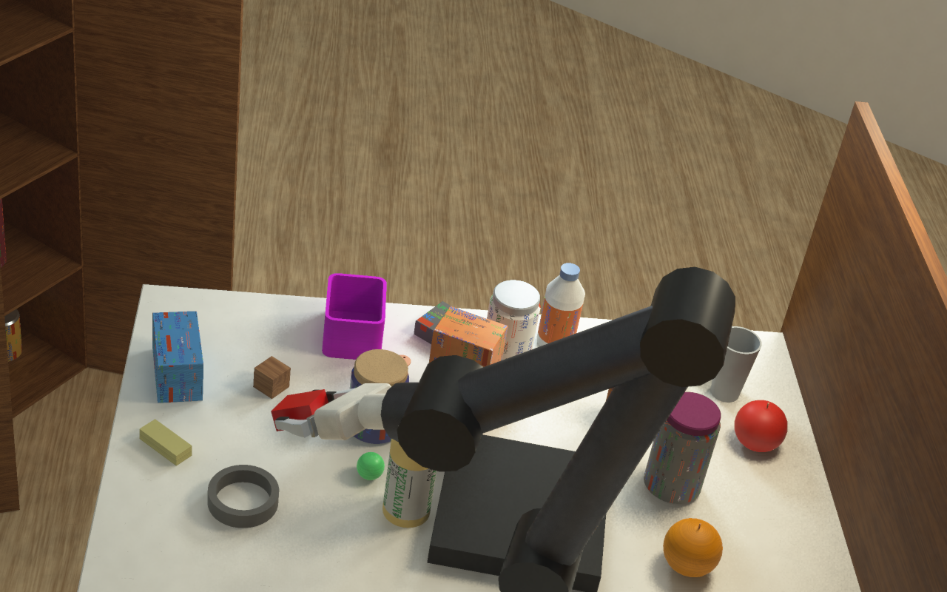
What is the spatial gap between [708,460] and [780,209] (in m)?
2.197

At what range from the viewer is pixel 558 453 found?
2.230 metres

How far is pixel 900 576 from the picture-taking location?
6.584 ft

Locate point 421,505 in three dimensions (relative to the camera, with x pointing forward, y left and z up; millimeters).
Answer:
(2107, 71, -287)

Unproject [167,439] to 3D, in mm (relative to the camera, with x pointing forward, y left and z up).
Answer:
(2174, 432, -203)

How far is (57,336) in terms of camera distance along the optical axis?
3412 millimetres

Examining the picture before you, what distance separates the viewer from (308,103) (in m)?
4.392

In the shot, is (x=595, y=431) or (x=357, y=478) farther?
(x=357, y=478)

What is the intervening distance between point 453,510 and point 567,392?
0.534 metres

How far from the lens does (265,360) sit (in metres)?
2.362

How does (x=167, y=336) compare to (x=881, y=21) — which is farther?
(x=881, y=21)

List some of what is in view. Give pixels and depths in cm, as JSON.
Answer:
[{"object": "jar", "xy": [683, 450], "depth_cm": 215.8}, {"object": "bottle", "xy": [561, 305], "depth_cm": 240.4}]

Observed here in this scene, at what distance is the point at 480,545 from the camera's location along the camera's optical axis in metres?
2.072

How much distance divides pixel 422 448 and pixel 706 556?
1.910ft

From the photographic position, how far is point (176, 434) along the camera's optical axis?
2.184m

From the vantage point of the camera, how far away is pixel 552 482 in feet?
7.163

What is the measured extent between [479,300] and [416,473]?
5.687 feet

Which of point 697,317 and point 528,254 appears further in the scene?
point 528,254
